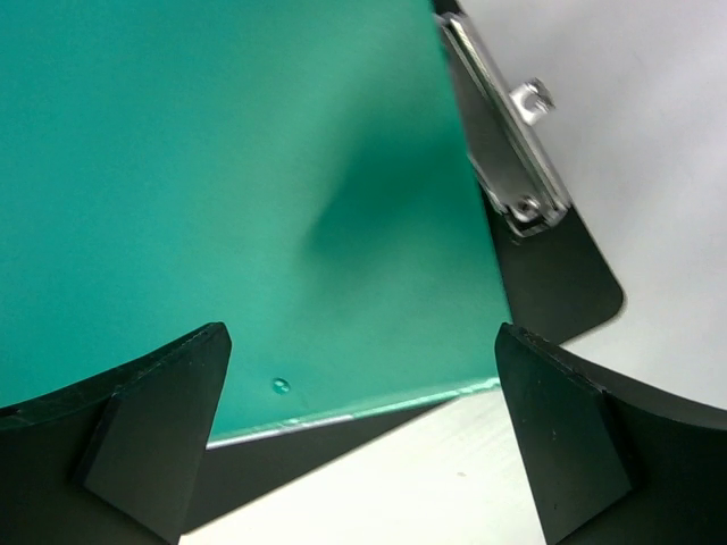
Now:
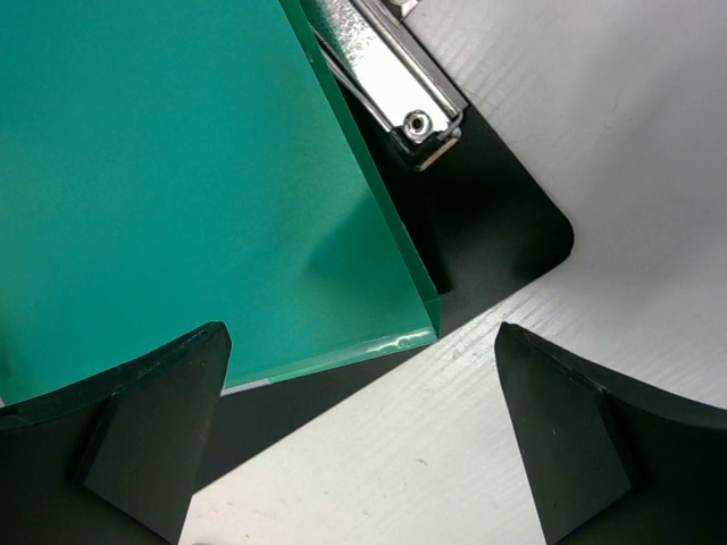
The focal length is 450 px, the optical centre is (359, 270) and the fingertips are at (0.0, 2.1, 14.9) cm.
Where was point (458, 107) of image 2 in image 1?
[562, 203]
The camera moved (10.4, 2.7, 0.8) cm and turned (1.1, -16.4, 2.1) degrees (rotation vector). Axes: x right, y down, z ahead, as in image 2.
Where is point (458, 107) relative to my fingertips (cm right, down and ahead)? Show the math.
Match in image 1: (562, 203)
Lens distortion: small
Without the rotation = (562, 203) rotated by (-1.1, 16.4, -2.1) degrees = (741, 188)
Shift in x = 741 − 458 = 283 px
Pixels from centre = 741 − 359 = 382 px
Depth = (focal length × move right − pixels from centre × move ahead) / shift = (450 × 10.4 − 382 × 0.8) / 283 = (4680 − 305.6) / 283 = 4374.4 / 283 = 15.5 cm
Right of the camera = (x − centre x) × depth / focal length = (458 − 359) × 15.5 / 450 = 3.4 cm
Down from the camera = (y − centre y) × depth / focal length = (107 − 270) × 15.5 / 450 = -5.6 cm
Offset = (right, down, depth) − fingertips = (3.4, -5.6, 15.5) − (0.0, 2.1, 14.9) = (3.4, -7.7, 0.6) cm
Between the fingers? no
